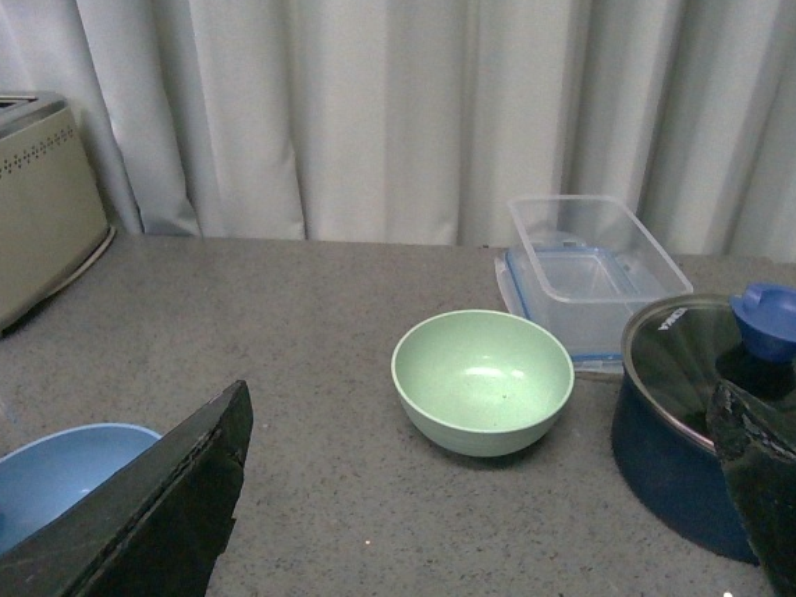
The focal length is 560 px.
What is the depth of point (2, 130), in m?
0.518
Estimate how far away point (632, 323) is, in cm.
40.3
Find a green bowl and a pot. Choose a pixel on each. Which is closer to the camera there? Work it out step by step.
Green bowl: at (483, 377), depth ≈ 47.4 cm
Pot: at (771, 340), depth ≈ 31.7 cm
Depths: 31.7 < 47.4
Answer: pot
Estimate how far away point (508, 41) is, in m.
0.579
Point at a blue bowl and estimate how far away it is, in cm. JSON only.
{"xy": [43, 478], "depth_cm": 36.1}
